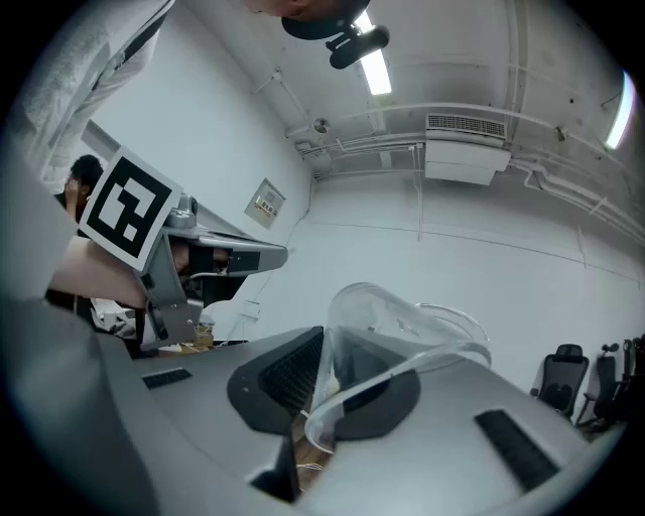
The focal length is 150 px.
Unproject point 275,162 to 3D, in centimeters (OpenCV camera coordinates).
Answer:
(-65.2, -127.2, 188.0)

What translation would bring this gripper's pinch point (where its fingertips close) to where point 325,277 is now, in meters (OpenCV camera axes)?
(0.037, 0.241, 1.780)

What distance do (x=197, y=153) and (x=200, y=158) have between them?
2.50 inches

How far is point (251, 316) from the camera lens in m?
1.935

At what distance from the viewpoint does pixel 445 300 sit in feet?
3.896

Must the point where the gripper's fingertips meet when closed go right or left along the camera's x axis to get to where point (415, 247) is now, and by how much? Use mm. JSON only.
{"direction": "right", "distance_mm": 1028}

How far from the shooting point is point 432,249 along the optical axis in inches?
55.94

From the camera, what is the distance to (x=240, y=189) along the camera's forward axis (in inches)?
62.56

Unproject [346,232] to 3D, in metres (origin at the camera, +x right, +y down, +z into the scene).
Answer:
(0.315, -0.294, 2.007)

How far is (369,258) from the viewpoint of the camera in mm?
1721

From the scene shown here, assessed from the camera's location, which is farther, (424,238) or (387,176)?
(387,176)

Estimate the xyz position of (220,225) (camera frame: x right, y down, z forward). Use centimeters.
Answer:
(-114.8, -32.5, 150.5)

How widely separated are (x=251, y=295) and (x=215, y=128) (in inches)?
82.09

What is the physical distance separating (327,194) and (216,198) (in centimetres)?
167.8

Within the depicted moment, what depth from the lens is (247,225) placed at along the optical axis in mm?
1757

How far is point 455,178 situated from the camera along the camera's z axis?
4.426ft

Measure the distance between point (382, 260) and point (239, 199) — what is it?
70.99 inches

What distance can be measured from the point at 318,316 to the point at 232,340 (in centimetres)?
122.9

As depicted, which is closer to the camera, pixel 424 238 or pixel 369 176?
pixel 424 238

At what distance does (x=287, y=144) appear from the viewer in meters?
1.959

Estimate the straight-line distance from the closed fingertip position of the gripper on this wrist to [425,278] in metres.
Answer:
1.645

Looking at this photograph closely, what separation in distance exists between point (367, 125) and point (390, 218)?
4.288 ft

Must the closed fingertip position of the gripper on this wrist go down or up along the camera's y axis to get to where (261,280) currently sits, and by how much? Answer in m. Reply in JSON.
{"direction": "down", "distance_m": 0.317}

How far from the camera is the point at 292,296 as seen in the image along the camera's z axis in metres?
2.001
